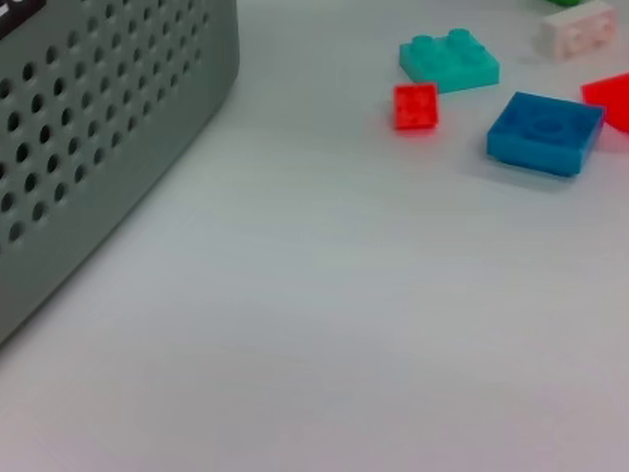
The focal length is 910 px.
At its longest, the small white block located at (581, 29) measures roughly 0.03 meters.
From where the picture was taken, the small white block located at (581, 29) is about 0.38 meters away.
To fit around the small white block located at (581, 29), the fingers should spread 0.02 meters.
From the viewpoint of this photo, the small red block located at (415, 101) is 0.35 meters away.
